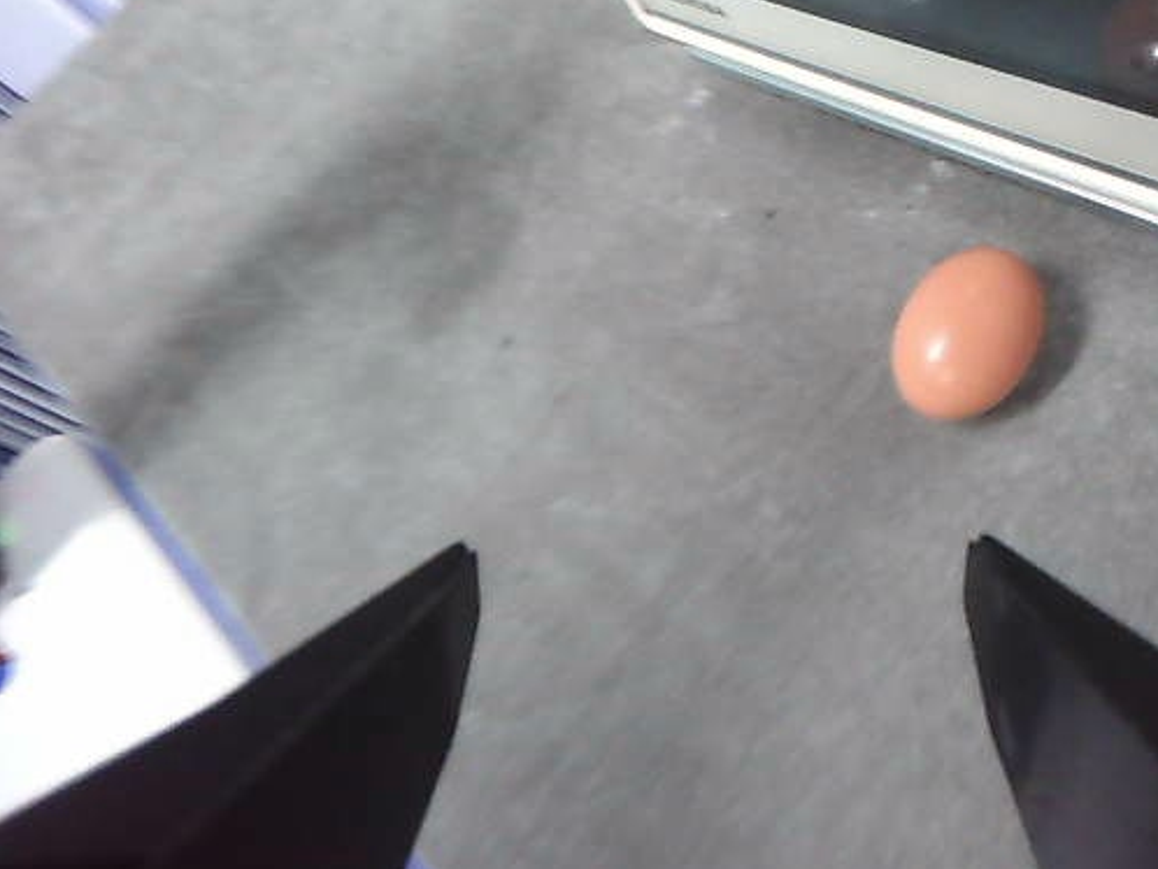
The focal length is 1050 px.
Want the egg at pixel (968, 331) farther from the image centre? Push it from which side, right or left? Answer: left
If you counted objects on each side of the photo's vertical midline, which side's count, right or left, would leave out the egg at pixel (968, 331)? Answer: left
